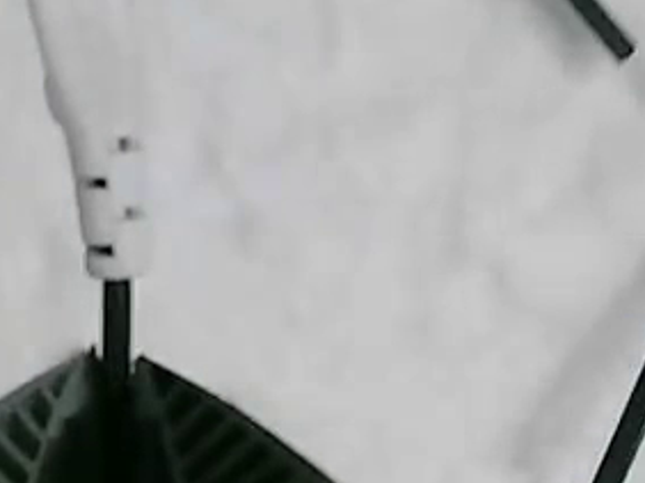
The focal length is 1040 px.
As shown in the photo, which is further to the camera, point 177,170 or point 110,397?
point 177,170

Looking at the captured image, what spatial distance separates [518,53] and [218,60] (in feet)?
0.18

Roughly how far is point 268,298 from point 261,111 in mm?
40

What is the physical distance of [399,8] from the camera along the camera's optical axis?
19.6cm

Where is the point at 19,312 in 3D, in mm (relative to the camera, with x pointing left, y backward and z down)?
(63, -213, 15)

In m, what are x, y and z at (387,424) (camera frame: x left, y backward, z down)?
(-0.014, -0.232, 0.039)

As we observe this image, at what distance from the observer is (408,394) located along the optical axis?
0.751 ft

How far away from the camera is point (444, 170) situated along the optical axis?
21.0 centimetres

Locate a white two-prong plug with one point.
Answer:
[88, 85]

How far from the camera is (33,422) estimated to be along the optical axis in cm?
11.2

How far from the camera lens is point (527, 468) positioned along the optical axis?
242 millimetres

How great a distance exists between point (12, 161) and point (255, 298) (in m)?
0.06

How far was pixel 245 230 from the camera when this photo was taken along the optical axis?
0.686 ft

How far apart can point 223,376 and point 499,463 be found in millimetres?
64

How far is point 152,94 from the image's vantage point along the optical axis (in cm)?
19.5

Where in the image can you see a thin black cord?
[117, 326]

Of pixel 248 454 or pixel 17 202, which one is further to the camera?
pixel 17 202

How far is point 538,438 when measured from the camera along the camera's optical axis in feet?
0.79
